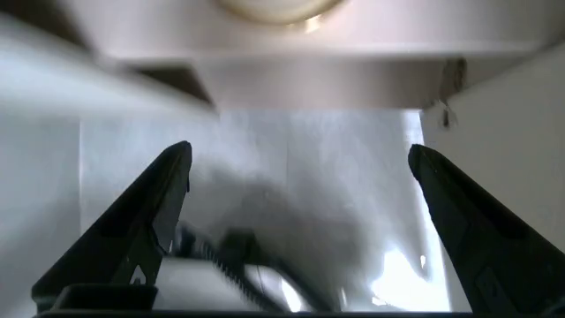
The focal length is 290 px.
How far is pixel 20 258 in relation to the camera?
62.0cm

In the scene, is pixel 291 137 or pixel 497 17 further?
pixel 291 137

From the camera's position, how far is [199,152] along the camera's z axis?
2.236 ft

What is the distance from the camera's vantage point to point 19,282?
2.046ft

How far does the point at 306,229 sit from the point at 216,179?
0.235 meters

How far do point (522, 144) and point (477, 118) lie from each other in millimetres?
76

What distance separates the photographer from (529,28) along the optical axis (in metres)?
0.213

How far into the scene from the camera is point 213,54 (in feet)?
0.843

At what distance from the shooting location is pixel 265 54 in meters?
0.252

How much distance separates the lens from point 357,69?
502 millimetres

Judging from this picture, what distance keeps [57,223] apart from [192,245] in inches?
17.82

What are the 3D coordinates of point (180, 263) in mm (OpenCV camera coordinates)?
(-160, 166, 456)

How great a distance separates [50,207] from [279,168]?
544mm

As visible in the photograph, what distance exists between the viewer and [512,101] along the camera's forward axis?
254mm

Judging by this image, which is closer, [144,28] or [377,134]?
[144,28]

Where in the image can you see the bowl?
(268, 9)

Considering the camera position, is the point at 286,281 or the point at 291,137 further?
the point at 291,137

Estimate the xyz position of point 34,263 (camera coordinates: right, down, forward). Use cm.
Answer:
(-55.7, 23.8, 65.1)
